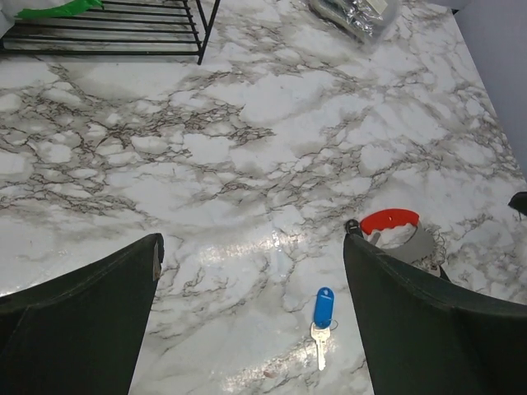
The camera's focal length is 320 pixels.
- If you ran np.fliplr on the photo, which side would the red handle appear on, right or left?
1. left
2. right
- 1
- Would taping a card over the left half of the image leave the red handle mostly uncovered?
1. yes
2. no
- 1
